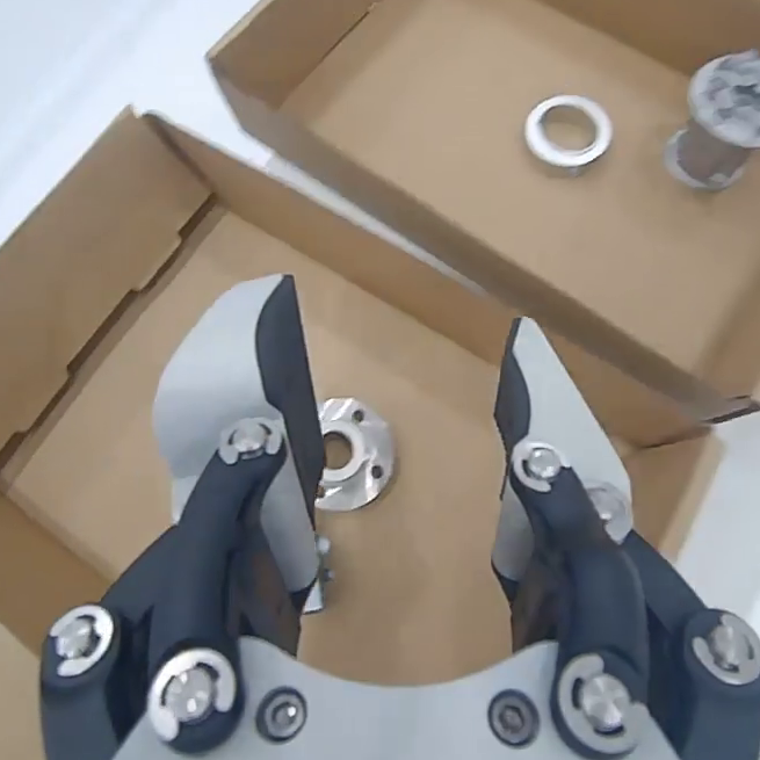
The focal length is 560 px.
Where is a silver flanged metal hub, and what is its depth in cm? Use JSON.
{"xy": [355, 456], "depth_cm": 27.6}
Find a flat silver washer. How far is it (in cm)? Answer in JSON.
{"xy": [566, 134], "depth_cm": 34.0}
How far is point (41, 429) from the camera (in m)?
0.319
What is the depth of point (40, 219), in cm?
27.3
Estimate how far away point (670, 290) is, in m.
0.313
